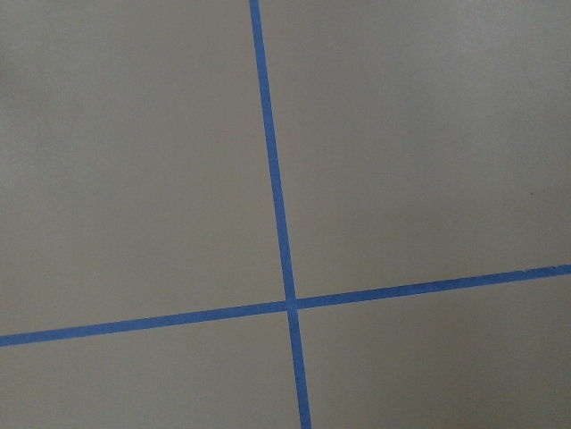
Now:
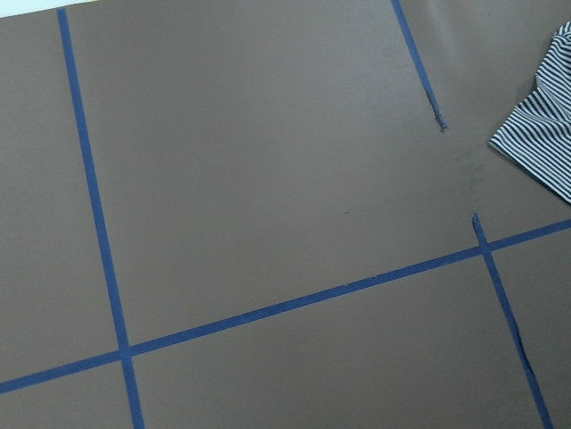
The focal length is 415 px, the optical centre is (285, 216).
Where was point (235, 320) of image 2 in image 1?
[403, 289]
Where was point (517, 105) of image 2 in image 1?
out of view
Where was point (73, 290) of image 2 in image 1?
[245, 234]
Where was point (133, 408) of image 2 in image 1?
[295, 360]
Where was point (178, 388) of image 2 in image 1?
[341, 348]
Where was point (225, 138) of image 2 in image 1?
[410, 97]
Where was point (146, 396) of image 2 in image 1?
[309, 350]
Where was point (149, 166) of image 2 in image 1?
[329, 118]
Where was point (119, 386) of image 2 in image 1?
[283, 336]
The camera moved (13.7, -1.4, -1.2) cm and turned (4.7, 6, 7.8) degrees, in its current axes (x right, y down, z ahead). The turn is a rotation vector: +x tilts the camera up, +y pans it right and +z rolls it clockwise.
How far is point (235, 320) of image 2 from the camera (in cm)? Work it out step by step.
Same point in image 1: (403, 289)
Lens distortion: small
Corrected for the turn = (403, 289) rotated by (-4.7, -6, -7.8) degrees = (370, 309)
Shift in x = 370 − 235 = 135 px
Pixels from centre = 370 − 285 = 85 px
Depth = (focal length × move right − pixels from centre × move ahead) / shift = (415 × 13.7 − 85 × (-1.2)) / 135 = (5685.5 − (-102)) / 135 = 5787.5 / 135 = 42.9 cm
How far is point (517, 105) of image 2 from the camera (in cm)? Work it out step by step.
Same point in image 1: out of view, so can't triangulate
Depth by eye ≈ 51.8 cm
